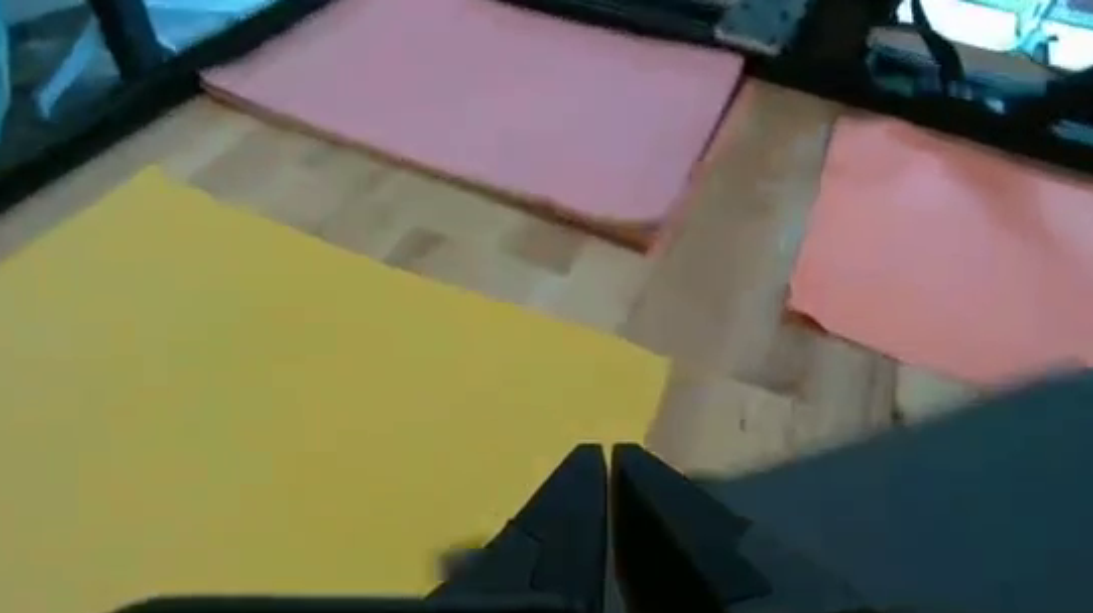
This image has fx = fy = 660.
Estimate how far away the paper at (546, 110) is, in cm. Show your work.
Real size ~ 31.9 cm
Opposite edges: (263, 47), (704, 145)
Size in the image = sqrt((704 - 263)**2 + (145 - 47)**2) = 452 px
Depth = focal length * real size / size in the image = 660 * 31.9 / 452 = 46.6 cm
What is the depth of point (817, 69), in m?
0.489
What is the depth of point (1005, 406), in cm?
28.1
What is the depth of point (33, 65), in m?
1.688
